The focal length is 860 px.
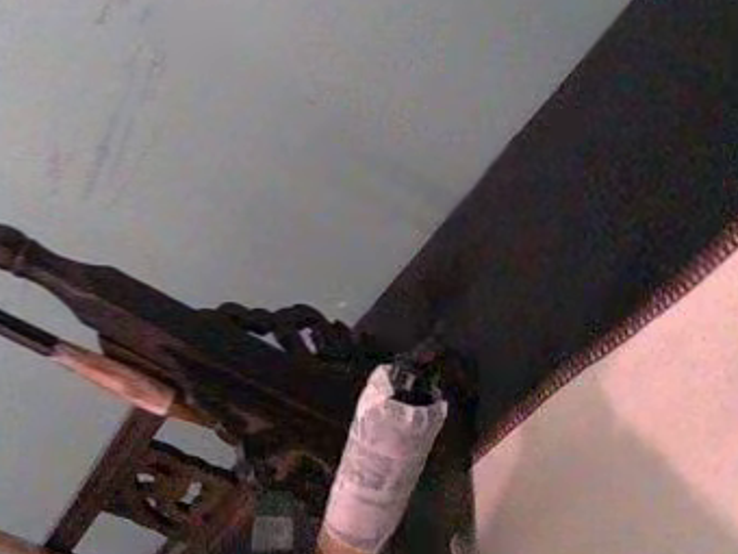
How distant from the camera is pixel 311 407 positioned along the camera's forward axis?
25.9cm

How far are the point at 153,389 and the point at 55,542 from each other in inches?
4.64

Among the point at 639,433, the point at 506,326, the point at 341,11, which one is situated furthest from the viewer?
the point at 341,11

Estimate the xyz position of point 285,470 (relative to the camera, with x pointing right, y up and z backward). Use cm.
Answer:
(-2.4, -5.5, -24.3)

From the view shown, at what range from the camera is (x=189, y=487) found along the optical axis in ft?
1.004

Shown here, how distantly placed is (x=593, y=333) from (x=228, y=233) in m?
0.230

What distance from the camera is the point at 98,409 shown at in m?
0.546

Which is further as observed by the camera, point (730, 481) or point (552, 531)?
point (552, 531)

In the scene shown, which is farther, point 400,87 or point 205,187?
point 205,187

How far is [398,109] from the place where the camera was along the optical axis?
1.258 feet

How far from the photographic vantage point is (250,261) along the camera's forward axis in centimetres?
45.1

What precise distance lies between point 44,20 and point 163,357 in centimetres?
20.3

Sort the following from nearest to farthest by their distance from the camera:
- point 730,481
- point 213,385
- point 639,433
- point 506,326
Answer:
point 730,481, point 639,433, point 213,385, point 506,326

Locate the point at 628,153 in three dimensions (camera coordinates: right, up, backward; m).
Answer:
(0.085, 0.041, -0.288)

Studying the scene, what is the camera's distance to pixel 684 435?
202 millimetres

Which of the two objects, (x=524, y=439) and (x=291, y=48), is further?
(x=291, y=48)

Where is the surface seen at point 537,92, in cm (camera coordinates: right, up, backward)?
(7.2, 8.0, -37.2)

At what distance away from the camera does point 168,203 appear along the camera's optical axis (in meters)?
0.430

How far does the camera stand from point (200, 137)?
0.402m

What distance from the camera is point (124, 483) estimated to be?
0.301 metres

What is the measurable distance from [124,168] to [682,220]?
27.3 centimetres

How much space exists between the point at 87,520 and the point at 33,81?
0.204 m

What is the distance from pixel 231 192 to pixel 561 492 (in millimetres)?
244
